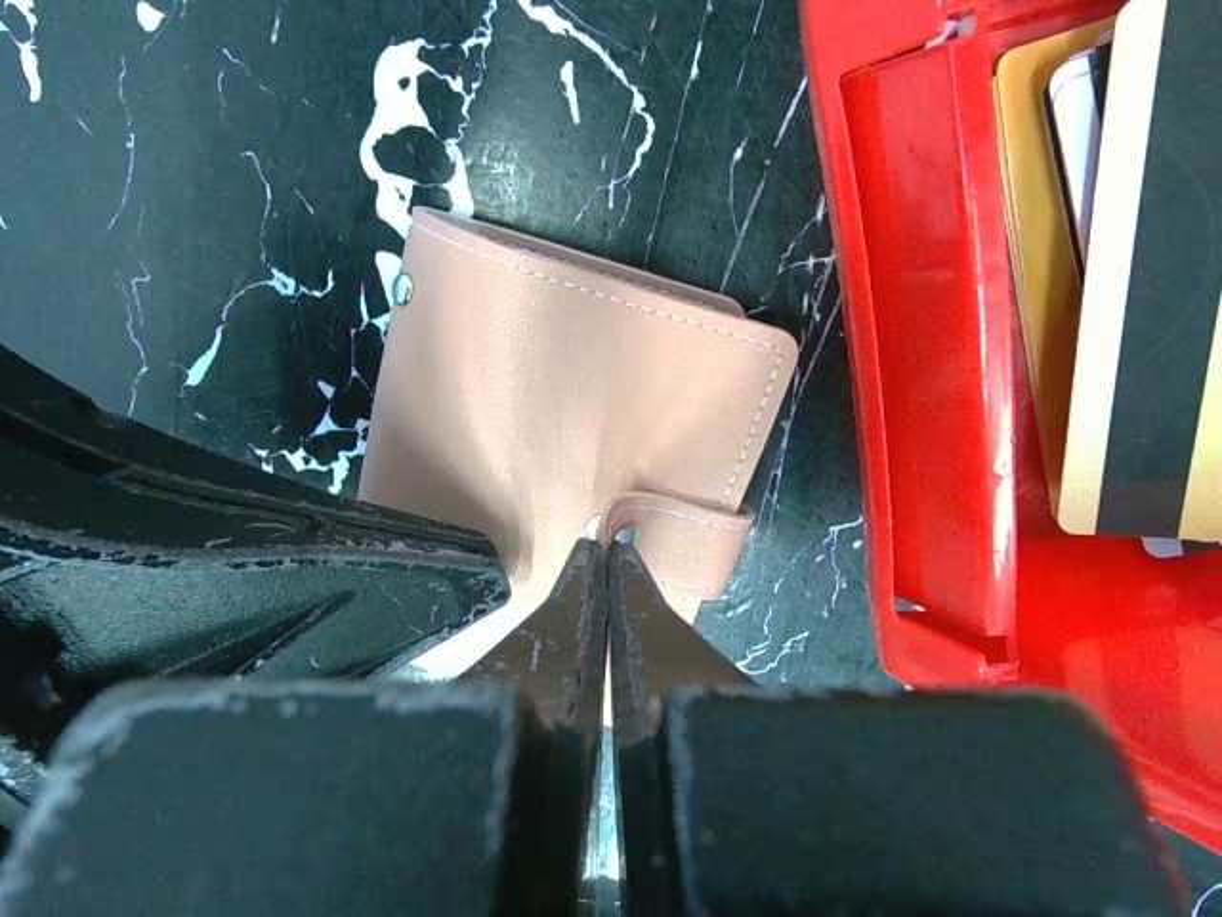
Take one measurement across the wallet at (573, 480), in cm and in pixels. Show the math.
True size ≈ 8.7 cm
Endpoints: (370, 424), (749, 529)
Size in the image = √((749 − 370)² + (529 − 424)²) = 393 px
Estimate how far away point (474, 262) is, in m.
0.15
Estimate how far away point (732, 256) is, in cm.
15.0
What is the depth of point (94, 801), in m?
0.03
